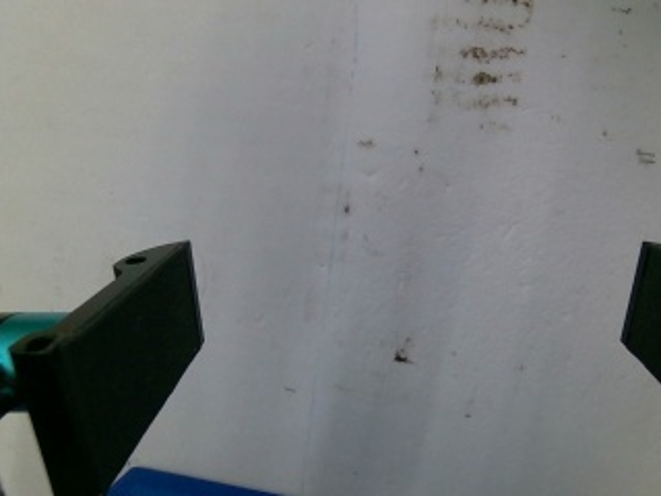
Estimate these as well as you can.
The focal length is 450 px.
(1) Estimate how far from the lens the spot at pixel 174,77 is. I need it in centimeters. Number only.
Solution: 22.2
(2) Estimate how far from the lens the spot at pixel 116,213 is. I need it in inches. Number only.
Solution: 9.2
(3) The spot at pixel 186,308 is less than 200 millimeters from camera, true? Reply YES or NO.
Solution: YES
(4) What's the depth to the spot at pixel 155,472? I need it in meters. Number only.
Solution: 0.239
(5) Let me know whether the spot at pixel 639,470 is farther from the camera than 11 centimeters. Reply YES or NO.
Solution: YES
